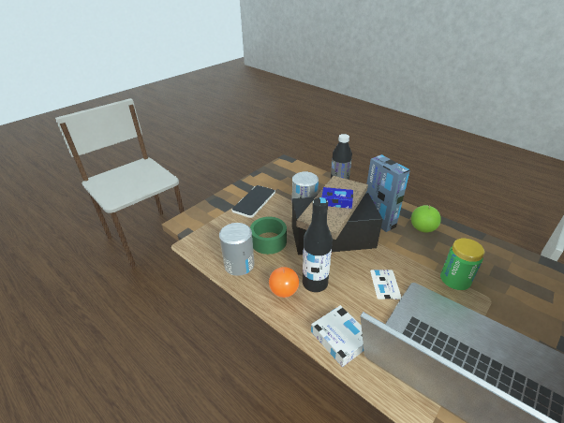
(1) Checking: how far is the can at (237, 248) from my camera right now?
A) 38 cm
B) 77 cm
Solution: B
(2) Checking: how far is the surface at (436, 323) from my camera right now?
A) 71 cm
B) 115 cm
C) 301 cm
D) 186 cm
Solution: A
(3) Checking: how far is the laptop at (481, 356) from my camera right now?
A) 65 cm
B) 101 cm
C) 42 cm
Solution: A
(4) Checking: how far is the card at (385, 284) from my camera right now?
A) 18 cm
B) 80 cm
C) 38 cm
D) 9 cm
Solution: B
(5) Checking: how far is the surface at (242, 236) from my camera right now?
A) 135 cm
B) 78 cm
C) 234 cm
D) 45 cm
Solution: B
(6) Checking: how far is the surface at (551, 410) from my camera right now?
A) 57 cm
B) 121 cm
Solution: A
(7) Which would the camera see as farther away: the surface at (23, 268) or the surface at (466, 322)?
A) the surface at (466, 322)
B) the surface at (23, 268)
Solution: B
